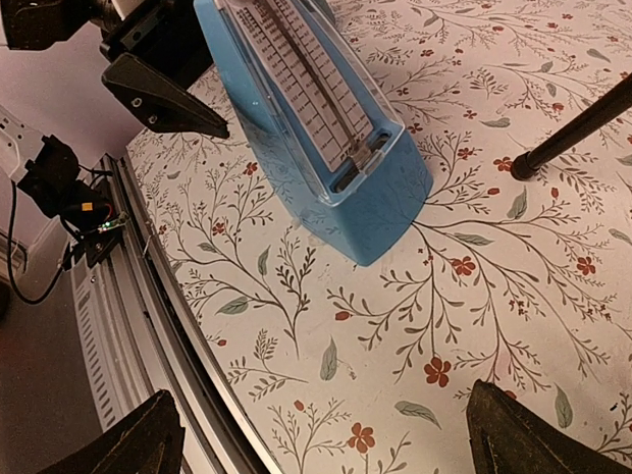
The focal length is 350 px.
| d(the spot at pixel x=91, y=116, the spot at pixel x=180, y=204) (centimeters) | 38.5 |
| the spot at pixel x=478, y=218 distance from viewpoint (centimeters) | 23.5 |
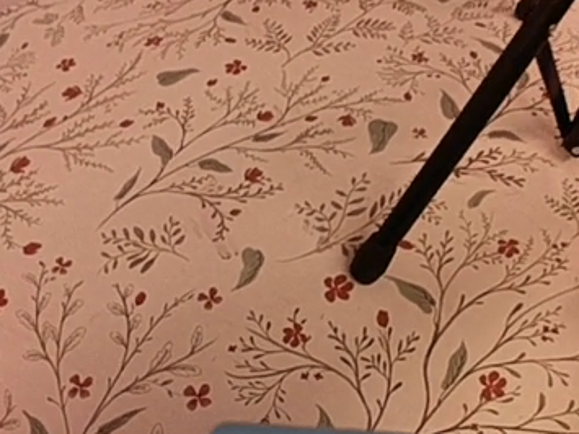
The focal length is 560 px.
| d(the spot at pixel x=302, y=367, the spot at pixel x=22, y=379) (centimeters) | 14.9 |
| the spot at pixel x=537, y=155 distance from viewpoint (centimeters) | 35.3 |
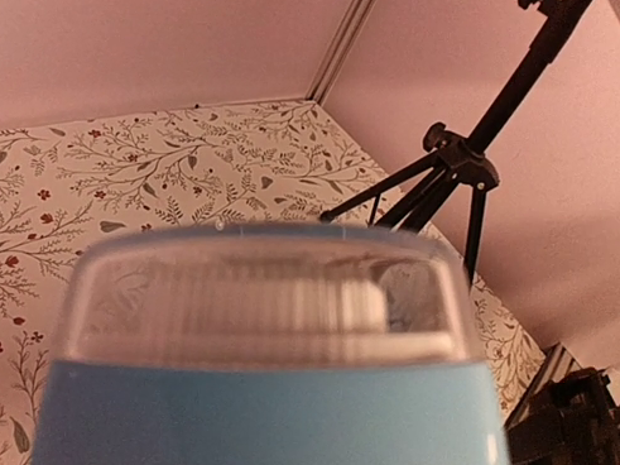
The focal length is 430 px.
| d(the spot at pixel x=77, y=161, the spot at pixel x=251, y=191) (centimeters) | 25.8 |
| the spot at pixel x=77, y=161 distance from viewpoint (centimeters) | 52.1 |
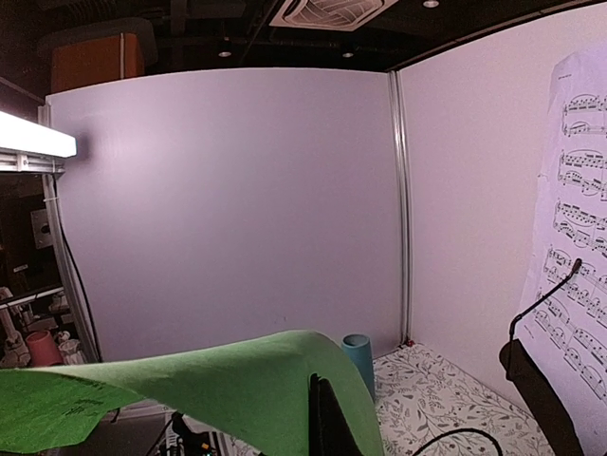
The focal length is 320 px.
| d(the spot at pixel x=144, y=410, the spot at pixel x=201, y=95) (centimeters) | 92.0 |
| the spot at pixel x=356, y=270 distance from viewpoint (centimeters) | 101.6 |
